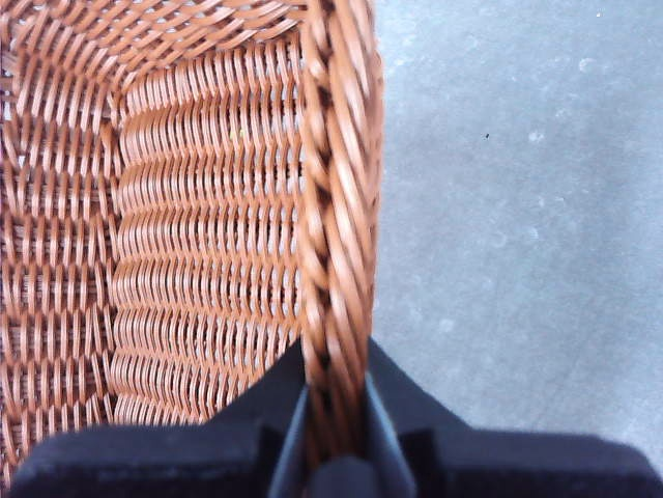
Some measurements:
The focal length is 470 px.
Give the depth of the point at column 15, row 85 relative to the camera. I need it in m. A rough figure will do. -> The range from the camera to the point at column 15, row 85 is 0.20 m.
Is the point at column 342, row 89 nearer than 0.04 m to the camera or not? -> No
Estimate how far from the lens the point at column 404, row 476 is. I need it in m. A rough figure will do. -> The point at column 404, row 476 has a depth from the camera of 0.08 m.
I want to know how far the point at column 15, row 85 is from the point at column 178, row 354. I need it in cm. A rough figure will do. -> The 3D distance between the point at column 15, row 85 and the point at column 178, row 354 comes to 13 cm.
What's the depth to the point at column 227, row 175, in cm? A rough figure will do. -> The camera sees the point at column 227, row 175 at a depth of 19 cm.
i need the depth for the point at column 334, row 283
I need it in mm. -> In camera coordinates, the point at column 334, row 283 has a depth of 88 mm.
